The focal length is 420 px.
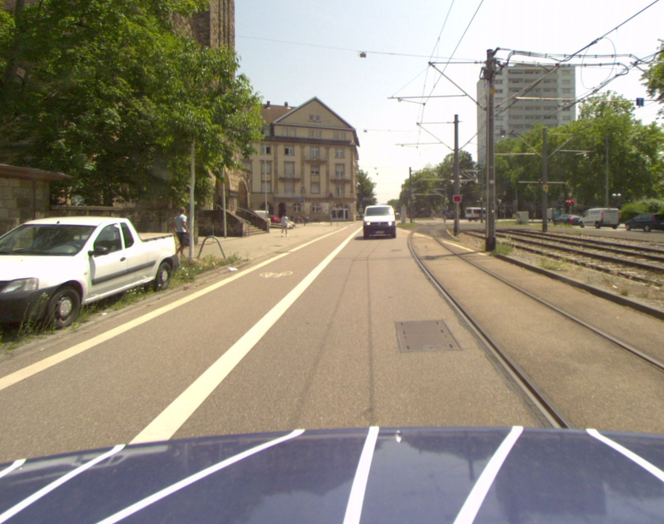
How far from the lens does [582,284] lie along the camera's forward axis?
809 cm

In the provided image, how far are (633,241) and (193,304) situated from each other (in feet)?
69.5

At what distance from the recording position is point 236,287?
10358mm

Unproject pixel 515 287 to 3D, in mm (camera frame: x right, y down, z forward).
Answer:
(3887, 524, 8664)

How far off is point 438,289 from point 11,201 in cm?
1007

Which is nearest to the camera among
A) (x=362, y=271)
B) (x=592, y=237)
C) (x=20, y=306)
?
(x=20, y=306)

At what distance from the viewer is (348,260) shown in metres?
14.6

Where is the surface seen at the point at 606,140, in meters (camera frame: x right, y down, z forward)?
(39.78, -17.38, 55.85)

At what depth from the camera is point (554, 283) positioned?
8.50 m

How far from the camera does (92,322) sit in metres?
7.31

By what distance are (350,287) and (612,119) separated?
70.8m

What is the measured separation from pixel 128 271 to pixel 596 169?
7331 cm

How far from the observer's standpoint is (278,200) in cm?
7939

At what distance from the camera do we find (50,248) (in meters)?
8.17

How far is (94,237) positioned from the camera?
23.9ft

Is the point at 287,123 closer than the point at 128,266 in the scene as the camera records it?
No

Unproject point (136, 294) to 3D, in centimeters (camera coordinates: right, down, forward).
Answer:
(-364, 56, 857)

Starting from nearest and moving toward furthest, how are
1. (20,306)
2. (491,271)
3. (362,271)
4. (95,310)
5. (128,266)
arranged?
(20,306) → (95,310) → (128,266) → (491,271) → (362,271)

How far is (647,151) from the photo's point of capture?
66.4 metres

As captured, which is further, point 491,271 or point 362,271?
point 362,271

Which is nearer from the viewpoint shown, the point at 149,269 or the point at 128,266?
the point at 128,266

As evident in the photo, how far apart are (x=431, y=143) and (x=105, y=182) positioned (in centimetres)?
1796

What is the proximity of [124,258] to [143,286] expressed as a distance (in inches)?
34.2
